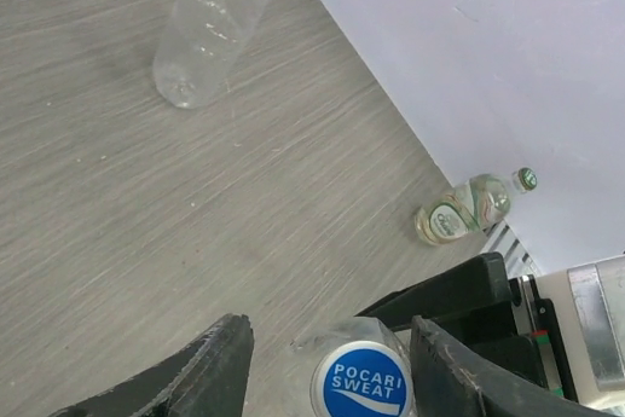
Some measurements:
**If the arm must grab whichever item is horizontally nearer the right edge of the image, which does it take, the cap near x=360, y=382 or the bottle near x=219, y=10? Format: JSON**
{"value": "the cap"}

**If objects in the photo were listed from top to bottom, which of the bottle near x=219, y=10 or the cap near x=360, y=382 would come later? Format: JSON**
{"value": "the cap"}

**Counting the cap near x=360, y=382 and the bottle near x=219, y=10, how many lie further right in the image than the bottle near x=219, y=10: one or none? Format: JSON**
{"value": "one"}

**Suppose scene points in front of the lens get negative z values. Which object's z is the maximum of the two, the bottle near x=219, y=10 or the cap near x=360, y=382? Format: JSON**
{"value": "the cap"}

